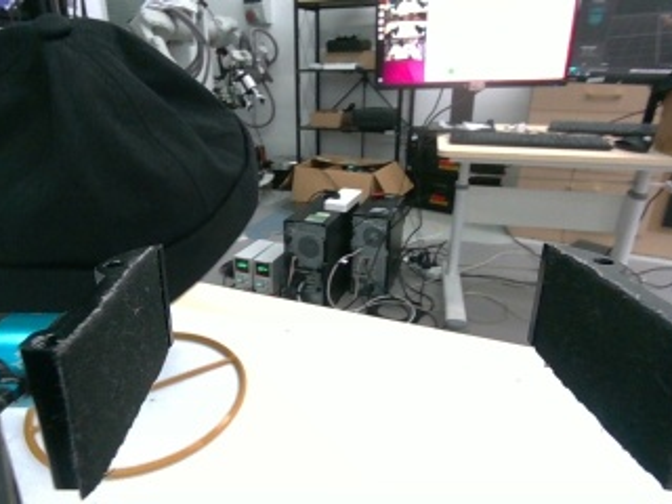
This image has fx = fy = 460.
Q1. From the camera, how far is the cap located at x=68, y=158, in centimetres? Roughly is fine.
A1. 19

Q2. Which one is deeper in the image, point x=593, y=152 or point x=467, y=295?
A2. point x=467, y=295

Q3. Depth estimate for point x=194, y=372, please. In centimetres, please. Roughly is fine.
A3. 36

Q4. Depth of point x=628, y=26 from the viewer, in centimetres? Roughly is fine.
A4. 146

Q5. Work out whether point x=379, y=187 or point x=618, y=145 is the more distant one.
A5. point x=379, y=187

Q6. What's the distance from my viewpoint to point x=74, y=255, in centimetres? Roughly is fine.
A6. 20

Q7. Estimate the real-world distance between the cap located at x=68, y=158 and point x=379, y=187. In centimetres, please. Roughly is fine.
A7. 238

